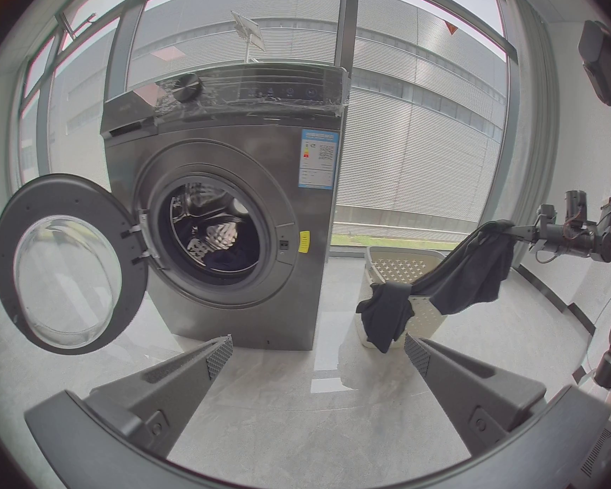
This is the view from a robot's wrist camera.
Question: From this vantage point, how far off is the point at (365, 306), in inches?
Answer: 21.5

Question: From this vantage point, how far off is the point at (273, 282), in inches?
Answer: 18.6

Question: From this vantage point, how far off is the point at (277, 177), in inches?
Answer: 13.5

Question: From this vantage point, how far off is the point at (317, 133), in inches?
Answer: 11.9

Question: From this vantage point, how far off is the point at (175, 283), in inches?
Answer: 19.1

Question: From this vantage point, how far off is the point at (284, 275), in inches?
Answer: 18.1

